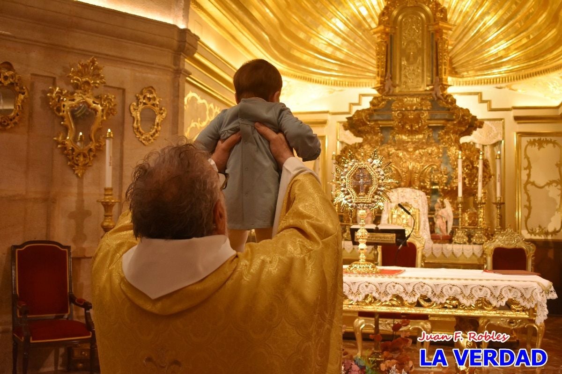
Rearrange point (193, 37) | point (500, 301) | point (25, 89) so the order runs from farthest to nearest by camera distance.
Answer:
1. point (193, 37)
2. point (25, 89)
3. point (500, 301)

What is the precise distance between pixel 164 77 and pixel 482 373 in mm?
4047

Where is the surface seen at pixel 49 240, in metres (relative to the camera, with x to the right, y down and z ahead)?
(-2.01, 0.46, 5.12)

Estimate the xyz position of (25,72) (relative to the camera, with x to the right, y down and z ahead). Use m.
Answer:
(-2.16, -0.97, 4.99)

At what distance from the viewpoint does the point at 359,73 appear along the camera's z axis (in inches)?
435

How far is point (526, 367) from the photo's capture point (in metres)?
4.94

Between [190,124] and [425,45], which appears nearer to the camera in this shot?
[190,124]

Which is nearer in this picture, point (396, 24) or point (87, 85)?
point (87, 85)

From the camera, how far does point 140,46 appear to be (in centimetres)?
578

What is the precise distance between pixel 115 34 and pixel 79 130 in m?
0.97

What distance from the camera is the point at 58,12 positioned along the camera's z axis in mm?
5121

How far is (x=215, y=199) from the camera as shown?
56.9 inches

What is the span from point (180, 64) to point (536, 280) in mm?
3983

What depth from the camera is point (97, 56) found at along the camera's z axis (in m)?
5.47

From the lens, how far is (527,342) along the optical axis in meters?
4.94

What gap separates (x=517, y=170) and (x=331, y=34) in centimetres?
406

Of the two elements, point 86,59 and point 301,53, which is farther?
point 301,53

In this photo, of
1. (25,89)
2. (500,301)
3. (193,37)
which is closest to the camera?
(500,301)

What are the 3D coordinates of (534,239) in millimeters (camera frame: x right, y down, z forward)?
(4153, 863, 9672)

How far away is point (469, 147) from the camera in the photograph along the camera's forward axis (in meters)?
9.79

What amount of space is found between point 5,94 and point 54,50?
60cm

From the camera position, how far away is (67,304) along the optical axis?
489 cm

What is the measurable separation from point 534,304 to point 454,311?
1.68ft
